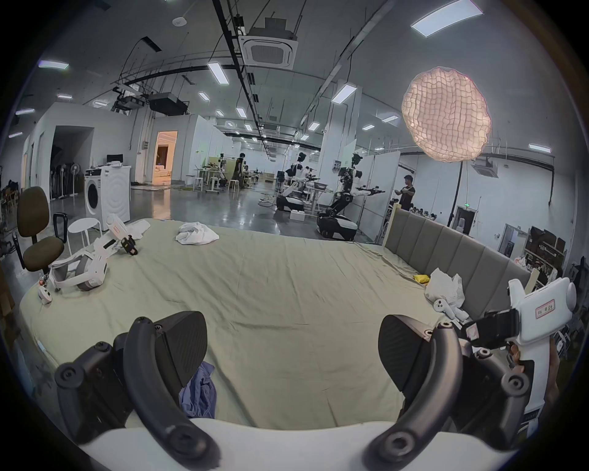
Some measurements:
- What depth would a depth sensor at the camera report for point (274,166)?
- 709.7cm, roughly.
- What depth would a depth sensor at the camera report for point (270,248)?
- 93.9cm, roughly.
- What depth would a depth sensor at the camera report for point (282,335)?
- 41.6cm, roughly.
